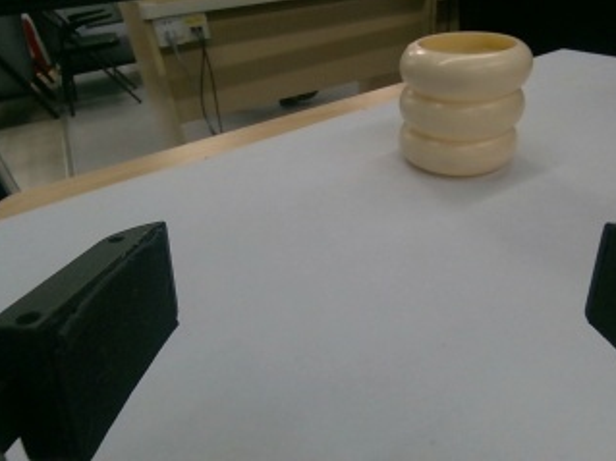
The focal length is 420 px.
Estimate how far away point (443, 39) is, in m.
0.364
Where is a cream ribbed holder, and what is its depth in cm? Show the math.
Location: (464, 70)
Endpoints: (400, 103), (524, 103)
Span in pixels = 524 − 400 = 124 px
True span ≈ 9.8 cm
Depth = focal length × true span / span in pixels = 420 × 9.8 / 124 = 33.2 cm
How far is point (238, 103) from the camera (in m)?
1.570
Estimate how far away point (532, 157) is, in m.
0.380
